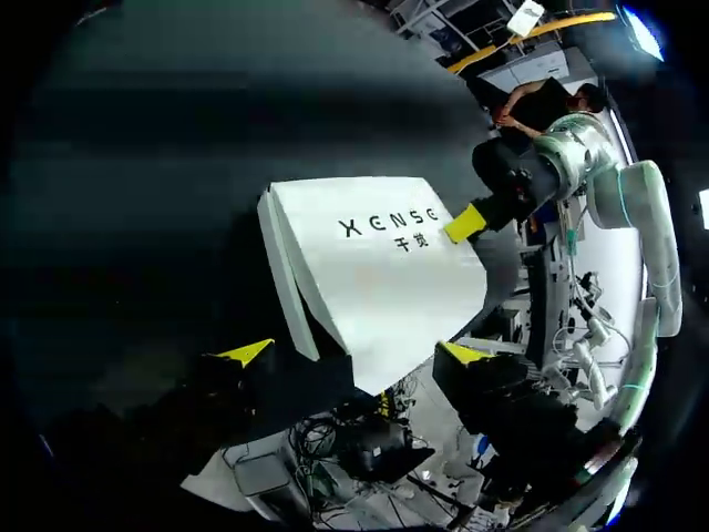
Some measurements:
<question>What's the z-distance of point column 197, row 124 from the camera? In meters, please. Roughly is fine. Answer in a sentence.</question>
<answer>The distance from the camera to point column 197, row 124 is 0.16 meters.</answer>
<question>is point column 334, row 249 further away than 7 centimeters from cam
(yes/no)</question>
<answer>Yes.</answer>
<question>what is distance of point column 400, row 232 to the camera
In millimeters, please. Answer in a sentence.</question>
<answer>In camera coordinates, point column 400, row 232 has a depth of 189 millimeters.</answer>
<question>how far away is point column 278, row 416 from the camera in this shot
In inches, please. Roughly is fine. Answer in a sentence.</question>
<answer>Looking through the camera, point column 278, row 416 is about 7 inches away.</answer>
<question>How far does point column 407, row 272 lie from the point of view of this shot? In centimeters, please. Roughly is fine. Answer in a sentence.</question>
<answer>Along the camera's viewing axis, point column 407, row 272 is 17 centimeters out.</answer>
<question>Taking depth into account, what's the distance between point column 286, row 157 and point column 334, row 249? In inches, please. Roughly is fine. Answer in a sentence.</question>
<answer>A string stretched from point column 286, row 157 to point column 334, row 249 would measure 5 inches.</answer>
